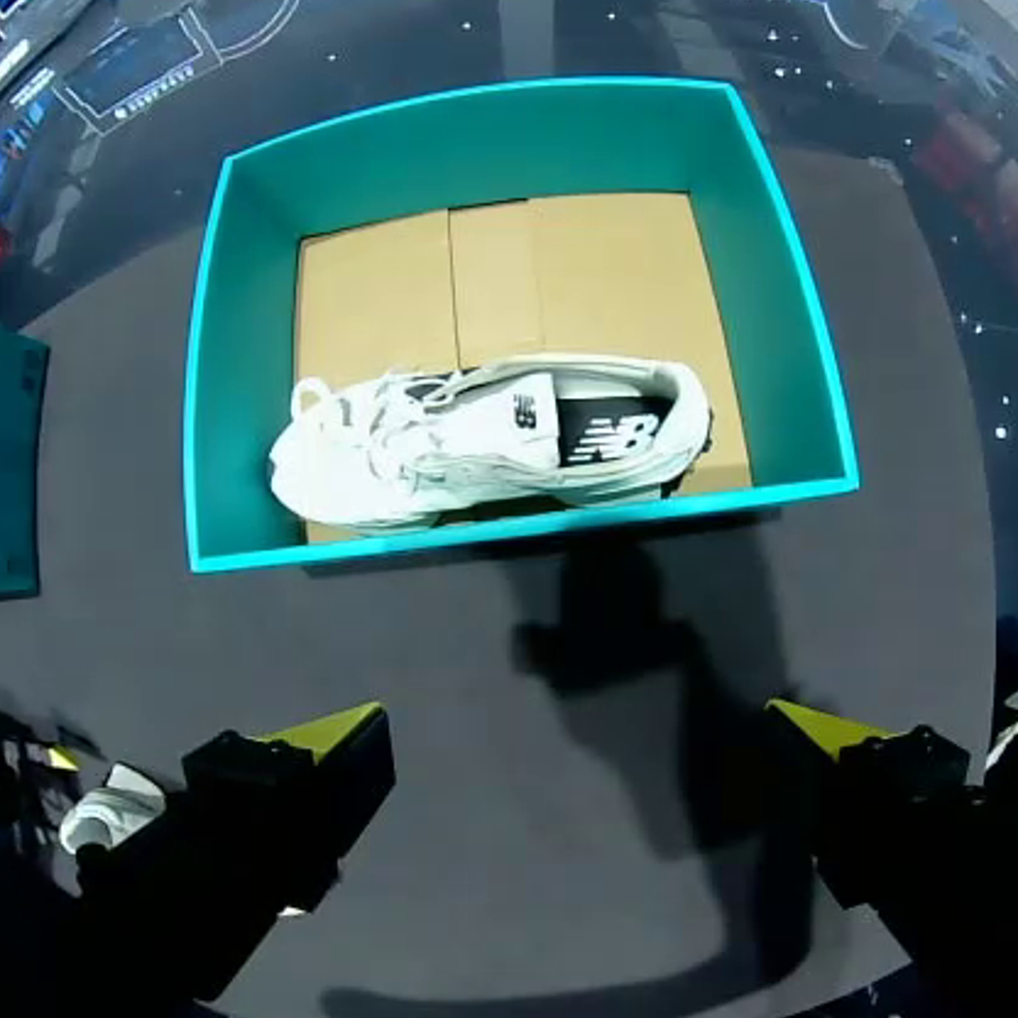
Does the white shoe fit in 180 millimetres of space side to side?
yes
